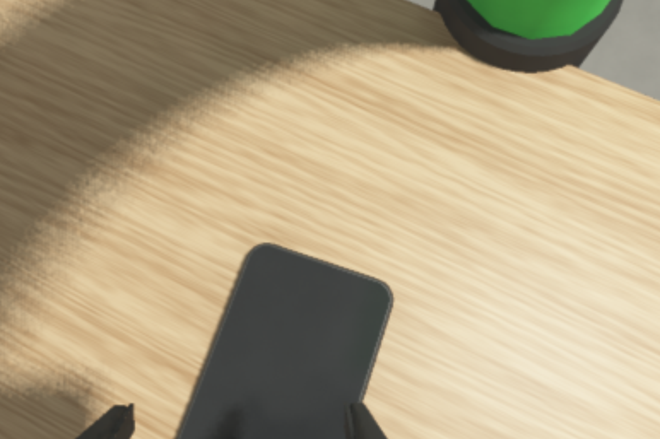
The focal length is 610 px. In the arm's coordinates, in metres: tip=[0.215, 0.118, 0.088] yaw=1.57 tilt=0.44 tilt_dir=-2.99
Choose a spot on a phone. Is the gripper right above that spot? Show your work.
Phone: pixel (265, 426)
Spot straight below the gripper: (280, 403)
Error right in the picture: about -0.006 m
Error up in the picture: about -0.009 m
Picture right, in the arm's axes = (cos(yaw), sin(yaw)) = (cos(1.57), sin(1.57)) = (0.001, 1.000)
Picture up, in the arm's axes = (-sin(yaw), cos(yaw)) = (-1.000, 0.001)
Move = error right * picture right + error up * picture up = -0.006 * (0.001, 1.000) + (-0.009) * (-1.000, 0.001) = (0.009, -0.006) m
New position = tip + move = (0.215, 0.118) + (0.009, -0.006) = (0.224, 0.112) m
Distance to move = sqrt(0.009^2 + (-0.006)^2) = 0.011 m
Lined up (within 0.02 m)? 0.011 < 0.02, so yes
